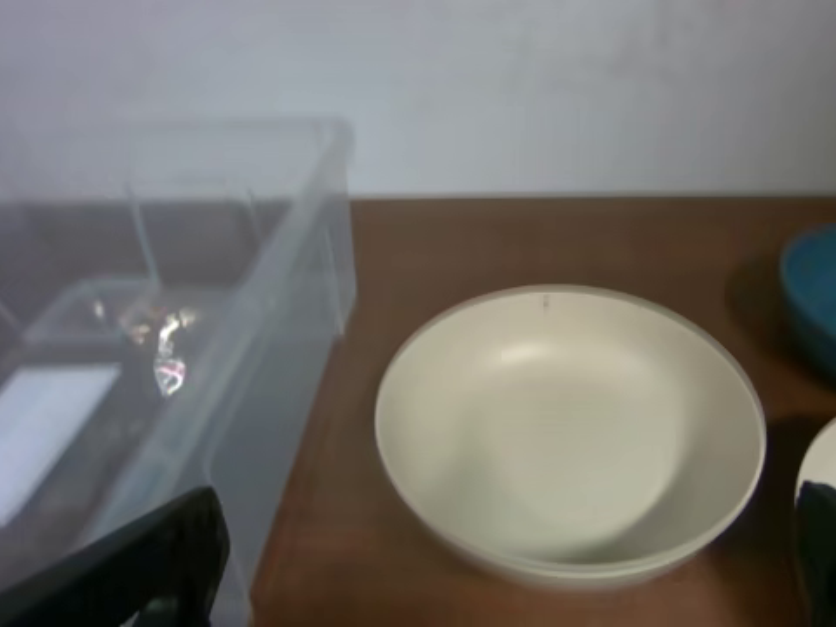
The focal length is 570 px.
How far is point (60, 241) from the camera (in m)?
0.458
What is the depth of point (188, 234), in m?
0.457
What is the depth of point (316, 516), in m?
0.303
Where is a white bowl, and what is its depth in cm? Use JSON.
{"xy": [573, 424], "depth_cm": 35.0}
